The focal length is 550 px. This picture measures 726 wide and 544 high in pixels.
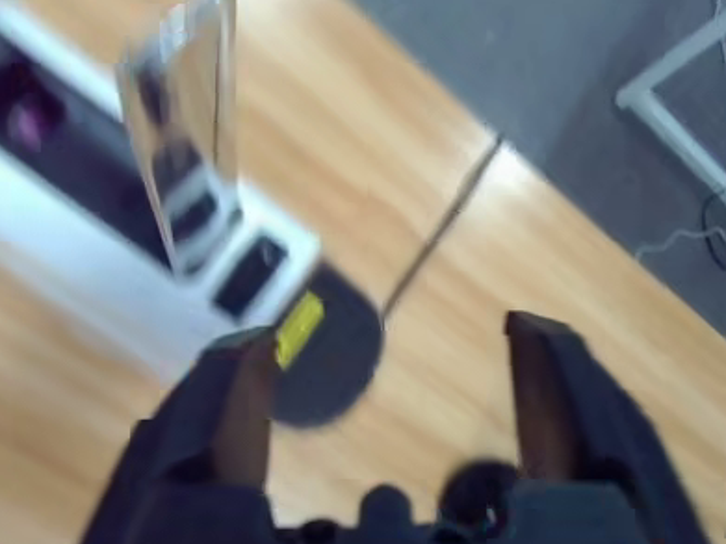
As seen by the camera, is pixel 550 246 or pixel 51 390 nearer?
pixel 51 390

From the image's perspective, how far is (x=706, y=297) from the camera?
67.03 inches

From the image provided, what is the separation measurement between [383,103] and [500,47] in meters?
1.252

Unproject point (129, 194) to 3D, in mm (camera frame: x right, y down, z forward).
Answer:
(-112, -36, 277)

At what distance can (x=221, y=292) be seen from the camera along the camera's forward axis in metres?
0.276

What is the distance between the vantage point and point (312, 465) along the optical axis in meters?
0.475

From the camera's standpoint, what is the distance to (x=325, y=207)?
551 mm

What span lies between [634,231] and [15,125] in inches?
67.62

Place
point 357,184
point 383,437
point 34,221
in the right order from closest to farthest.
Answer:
1. point 34,221
2. point 383,437
3. point 357,184

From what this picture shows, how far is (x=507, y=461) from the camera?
53.0 cm

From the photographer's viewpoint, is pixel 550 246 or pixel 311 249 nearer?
pixel 311 249

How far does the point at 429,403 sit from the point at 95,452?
11.60 inches

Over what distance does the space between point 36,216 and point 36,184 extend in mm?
15

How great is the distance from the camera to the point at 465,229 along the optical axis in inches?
23.37

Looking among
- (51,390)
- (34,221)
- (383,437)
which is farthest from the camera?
(383,437)

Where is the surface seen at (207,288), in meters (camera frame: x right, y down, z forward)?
(-0.076, 0.009, 0.275)

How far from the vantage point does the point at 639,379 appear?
2.006 feet

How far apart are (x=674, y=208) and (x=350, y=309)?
174.5 centimetres

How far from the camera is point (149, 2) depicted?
0.548 meters

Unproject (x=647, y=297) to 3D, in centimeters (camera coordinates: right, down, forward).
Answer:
(33.8, 3.0, 64.8)

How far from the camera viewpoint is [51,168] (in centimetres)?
27.0

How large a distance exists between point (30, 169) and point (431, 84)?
454 millimetres

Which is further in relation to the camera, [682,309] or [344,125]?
[682,309]
